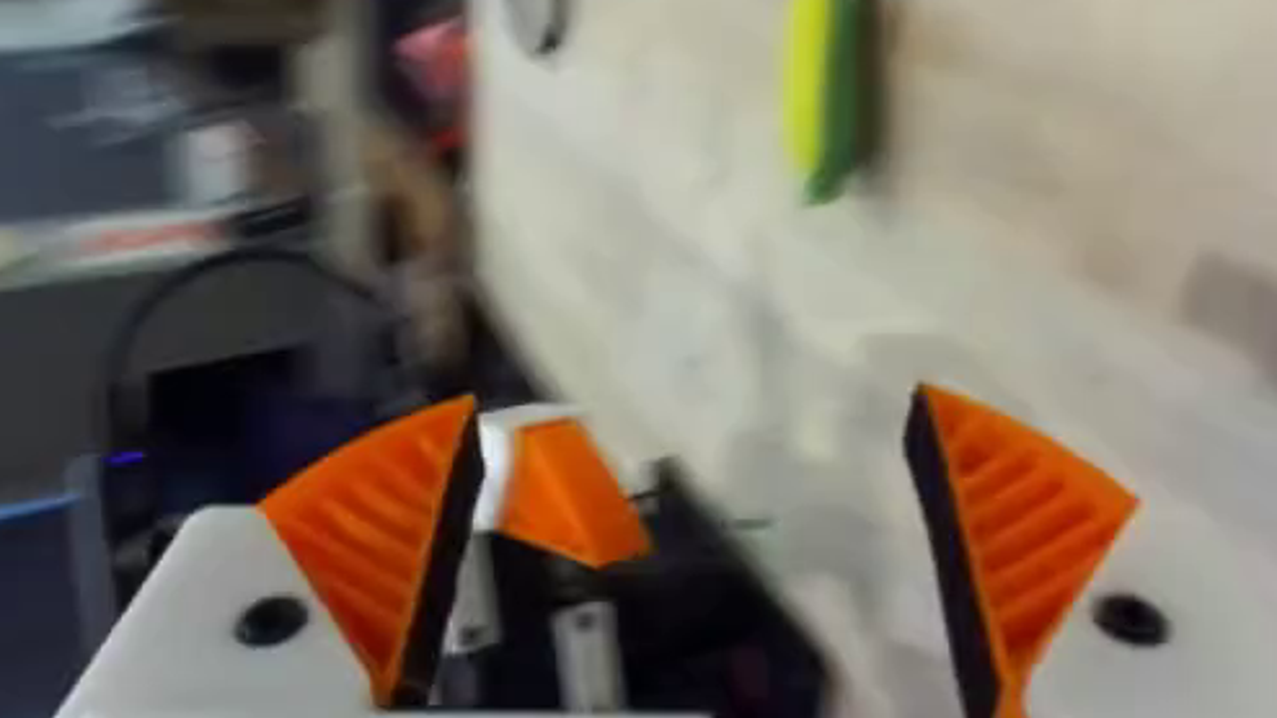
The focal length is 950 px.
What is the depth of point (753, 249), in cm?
48.8
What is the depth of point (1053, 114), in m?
0.307
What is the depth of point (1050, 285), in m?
0.320
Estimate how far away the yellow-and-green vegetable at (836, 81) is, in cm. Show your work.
Physical size ≈ 3.1 cm
Edge pixels: (787, 80), (864, 82)
Size in the image = √((864 − 787)² + (82 − 80)²) = 77 px
Distance = focal length × physical size ÷ size in the image = 950 × 3.1 ÷ 77 = 38.2 cm
